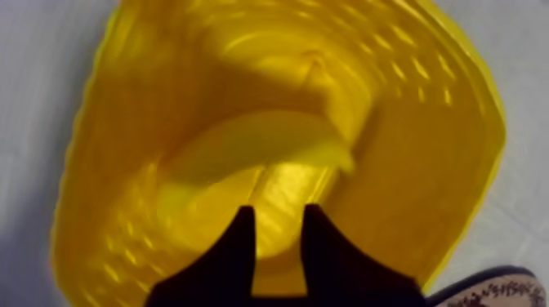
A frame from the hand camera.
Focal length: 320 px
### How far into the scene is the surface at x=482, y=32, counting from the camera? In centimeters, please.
It's roughly 22.4 cm from the lens.

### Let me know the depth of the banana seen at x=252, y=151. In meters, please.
Its depth is about 0.216 m.

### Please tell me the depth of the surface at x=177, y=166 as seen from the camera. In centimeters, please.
Depth: 21.4 cm.

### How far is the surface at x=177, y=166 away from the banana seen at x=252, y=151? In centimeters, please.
Estimated: 5.4 cm.

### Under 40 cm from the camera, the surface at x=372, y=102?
Yes.

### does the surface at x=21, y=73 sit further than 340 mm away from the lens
No.

